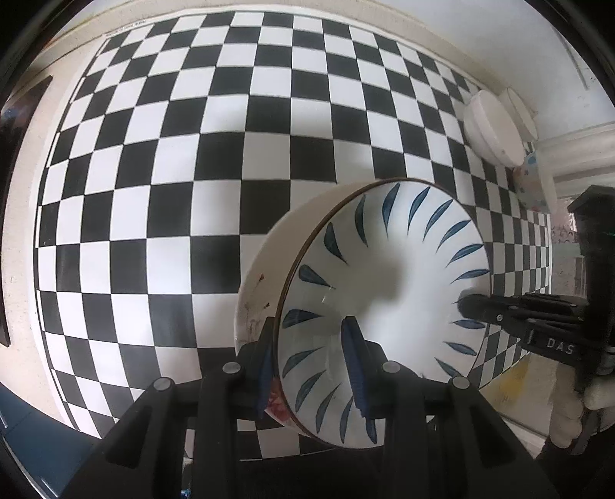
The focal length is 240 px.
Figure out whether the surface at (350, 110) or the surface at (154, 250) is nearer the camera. The surface at (154, 250).
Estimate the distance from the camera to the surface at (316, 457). 18.4 cm.
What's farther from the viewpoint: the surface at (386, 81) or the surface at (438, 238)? The surface at (386, 81).
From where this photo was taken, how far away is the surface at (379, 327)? 18.0 cm.
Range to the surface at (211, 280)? 16.6 cm.
